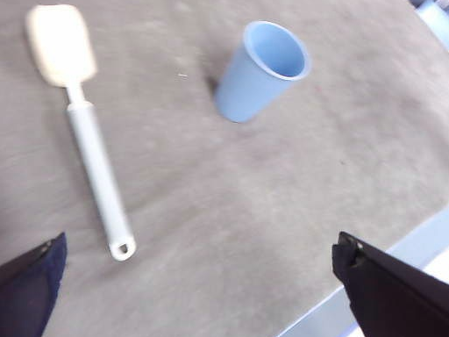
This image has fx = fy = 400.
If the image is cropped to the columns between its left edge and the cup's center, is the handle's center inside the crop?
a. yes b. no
a.
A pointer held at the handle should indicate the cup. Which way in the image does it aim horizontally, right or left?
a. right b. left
a.
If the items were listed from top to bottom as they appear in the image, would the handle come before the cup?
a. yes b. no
b.
